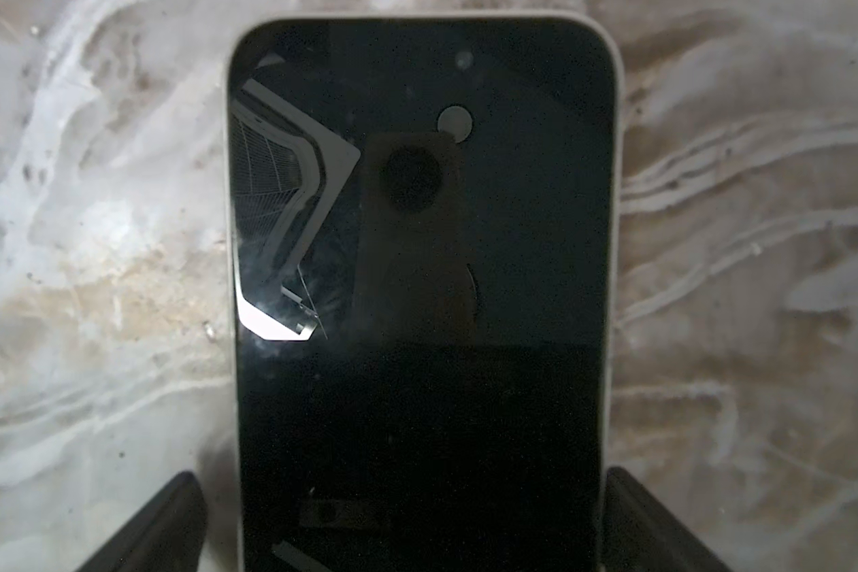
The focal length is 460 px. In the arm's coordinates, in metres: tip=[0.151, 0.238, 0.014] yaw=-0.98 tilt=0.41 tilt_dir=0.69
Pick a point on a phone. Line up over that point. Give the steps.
Phone: pixel (422, 141)
Where the gripper would land: (397, 495)
Error right in the image: about 0.005 m
Error up in the image: about 0.067 m
Image right, in the arm's axes = (cos(yaw), sin(yaw)) = (cos(-0.98), sin(-0.98)) = (0.557, -0.830)
Image up, in the arm's axes = (-sin(yaw), cos(yaw)) = (0.830, 0.557)
Move = error right * image right + error up * image up = 0.005 * (0.557, -0.830) + 0.067 * (0.830, 0.557) = (0.058, 0.033) m
New position = tip + move = (0.151, 0.238) + (0.058, 0.033) = (0.209, 0.271) m
Distance to move = sqrt(0.058^2 + 0.033^2) = 0.067 m
Already lined up (within 0.02 m)? 0.067 >= 0.02, so no
